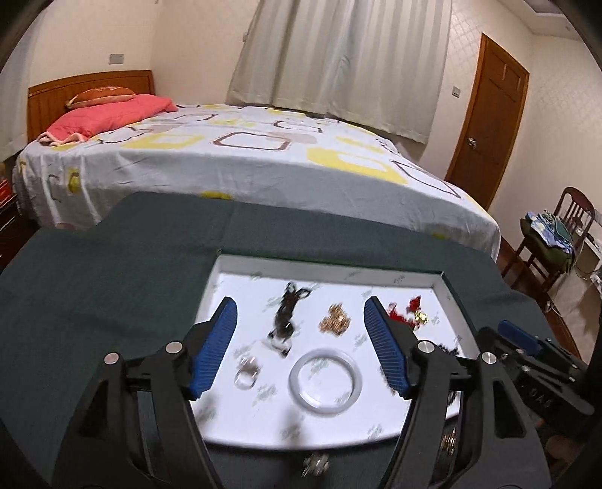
pixel column 397, row 67 z-depth (feet):
4
farther item, pixel column 418, row 260 vs pixel column 486, row 205:
pixel column 486, row 205
sensor-to-pixel column 163, row 84 distance (feet):
5
